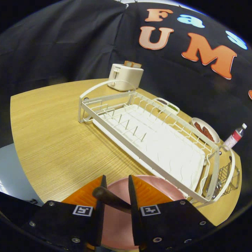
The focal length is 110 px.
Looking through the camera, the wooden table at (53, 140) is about 23 centimetres away.
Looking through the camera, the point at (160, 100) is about 60 centimetres away.
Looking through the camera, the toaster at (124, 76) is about 49 centimetres away.
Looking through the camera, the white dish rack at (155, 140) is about 33 centimetres away.
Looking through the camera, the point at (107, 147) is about 26 centimetres away.
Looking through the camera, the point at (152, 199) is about 8 centimetres away.
